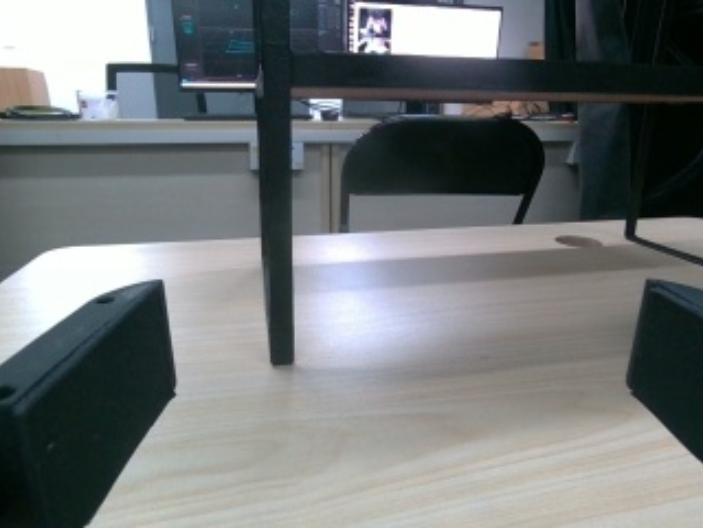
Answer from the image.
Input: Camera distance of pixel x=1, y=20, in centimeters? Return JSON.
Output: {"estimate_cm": 318.4}
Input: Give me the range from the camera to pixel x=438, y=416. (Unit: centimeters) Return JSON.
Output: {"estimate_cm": 24.6}
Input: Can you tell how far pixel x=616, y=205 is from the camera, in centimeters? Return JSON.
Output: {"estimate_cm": 147.8}
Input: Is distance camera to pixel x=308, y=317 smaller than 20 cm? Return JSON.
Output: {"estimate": false}
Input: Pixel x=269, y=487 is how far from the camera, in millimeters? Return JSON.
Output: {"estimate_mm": 199}
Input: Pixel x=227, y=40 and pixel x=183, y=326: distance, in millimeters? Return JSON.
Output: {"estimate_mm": 1632}
